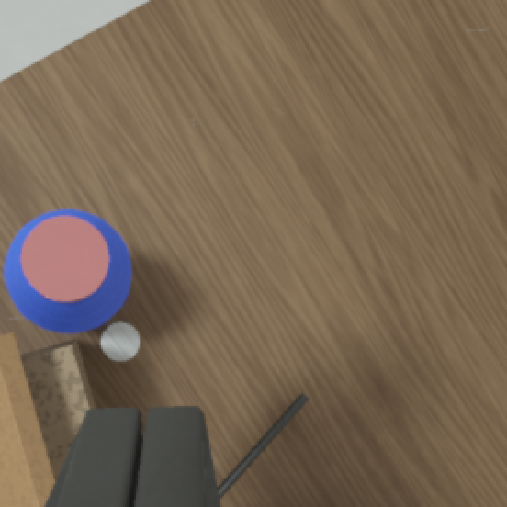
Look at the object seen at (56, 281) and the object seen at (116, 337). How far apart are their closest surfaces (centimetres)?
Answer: 0.5 centimetres.
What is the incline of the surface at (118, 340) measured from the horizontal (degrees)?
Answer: 0 deg.
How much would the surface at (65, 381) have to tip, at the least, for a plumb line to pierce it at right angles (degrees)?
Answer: 0 deg.
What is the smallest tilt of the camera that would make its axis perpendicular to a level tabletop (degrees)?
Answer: 18 deg.
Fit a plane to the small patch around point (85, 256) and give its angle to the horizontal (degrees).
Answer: 0 deg.
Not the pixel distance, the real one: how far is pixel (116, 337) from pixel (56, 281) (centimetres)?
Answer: 16.5 centimetres.
